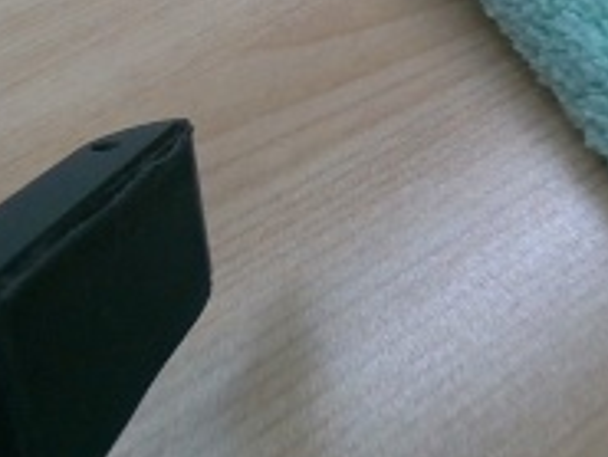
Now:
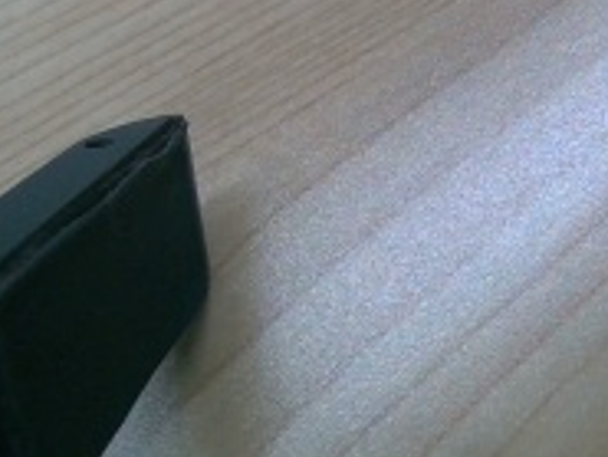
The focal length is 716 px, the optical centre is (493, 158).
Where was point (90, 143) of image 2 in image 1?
on the gripper
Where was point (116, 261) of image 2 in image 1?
on the gripper
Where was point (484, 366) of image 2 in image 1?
out of view
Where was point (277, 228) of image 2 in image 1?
out of view
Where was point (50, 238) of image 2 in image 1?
on the gripper
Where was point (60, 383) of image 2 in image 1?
on the gripper
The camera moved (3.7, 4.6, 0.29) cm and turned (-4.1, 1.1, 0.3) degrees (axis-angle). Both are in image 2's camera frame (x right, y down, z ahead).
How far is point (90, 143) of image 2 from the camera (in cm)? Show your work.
In image 1: it moves with the camera, so can't triangulate
Depth by eye ≈ 7.9 cm
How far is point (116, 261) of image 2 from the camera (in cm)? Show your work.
In image 1: it moves with the camera, so can't triangulate
Depth by eye ≈ 7.1 cm
